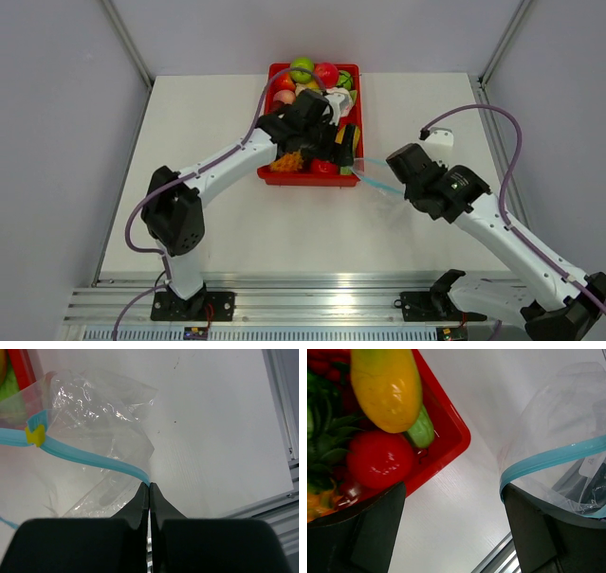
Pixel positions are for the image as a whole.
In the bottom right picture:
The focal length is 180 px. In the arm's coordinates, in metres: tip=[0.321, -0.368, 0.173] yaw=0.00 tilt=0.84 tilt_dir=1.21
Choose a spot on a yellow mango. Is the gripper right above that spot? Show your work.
Yellow mango: at (388, 386)
Going straight down, the gripper lands at: (431, 472)
Gap right in the image ≈ -0.048 m
Gap up in the image ≈ 0.085 m
Image right, in the arm's axes = (cos(yaw), sin(yaw)) = (cos(0.00), sin(0.00)) = (1.000, 0.000)
Image up, in the arm's axes = (-sin(yaw), cos(yaw)) = (0.000, 1.000)
Move = gap right * image right + gap up * image up = -0.048 * (1.000, 0.000) + 0.085 * (0.000, 1.000) = (-0.048, 0.085) m
New position = tip + move = (0.321, -0.368) + (-0.048, 0.085) = (0.273, -0.283) m
Length of the move = sqrt((-0.048)^2 + 0.085^2) = 0.098 m
Lined up (within 0.02 m)? 0.098 >= 0.02, so no
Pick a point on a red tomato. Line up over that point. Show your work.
Red tomato: at (379, 458)
Going straight down, the gripper lands at: (431, 472)
Gap right in the image ≈ -0.058 m
Gap up in the image ≈ 0.017 m
Image right, in the arm's axes = (cos(yaw), sin(yaw)) = (cos(0.00), sin(0.00)) = (1.000, 0.000)
Image up, in the arm's axes = (-sin(yaw), cos(yaw)) = (0.000, 1.000)
Move = gap right * image right + gap up * image up = -0.058 * (1.000, 0.000) + 0.017 * (0.000, 1.000) = (-0.058, 0.017) m
New position = tip + move = (0.321, -0.368) + (-0.058, 0.017) = (0.263, -0.351) m
Length of the move = sqrt((-0.058)^2 + 0.017^2) = 0.060 m
Lined up before the move (within 0.02 m)? 0.060 >= 0.02, so no
